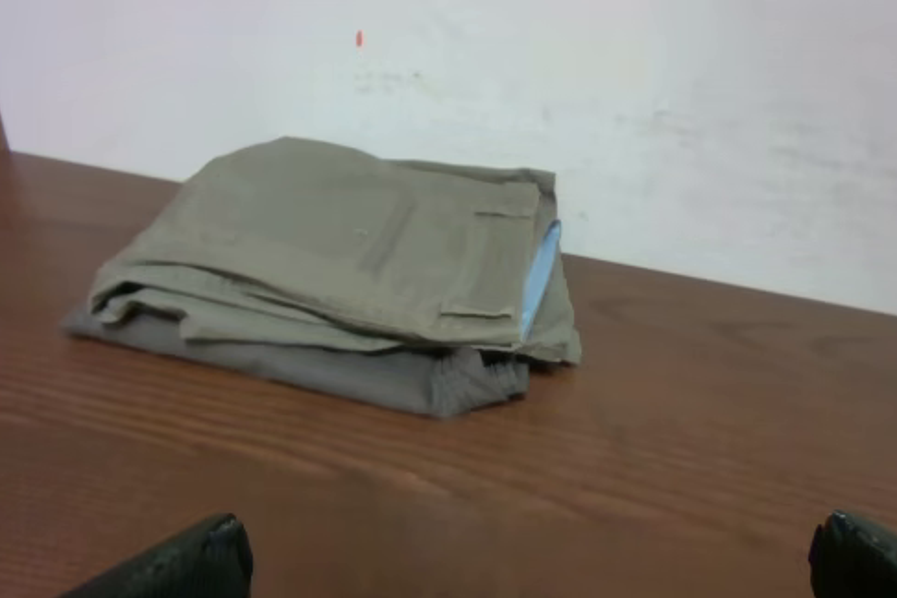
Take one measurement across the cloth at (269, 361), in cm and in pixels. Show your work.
Actual size ≈ 25.4 cm
Opposite edges: (126, 346), (524, 390)
Size in the image = √((524 - 126)² + (390 - 346)²) = 400 px
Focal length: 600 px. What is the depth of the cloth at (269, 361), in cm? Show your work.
Distance from the camera = focal length × actual size / size in the image = 600 × 25.4 / 400 = 38.1 cm
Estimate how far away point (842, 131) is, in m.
0.543
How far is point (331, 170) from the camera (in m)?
0.531
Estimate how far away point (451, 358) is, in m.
0.377
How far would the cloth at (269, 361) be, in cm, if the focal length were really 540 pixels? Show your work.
Distance from the camera = focal length × actual size / size in the image = 540 × 25.4 / 400 = 34.3 cm
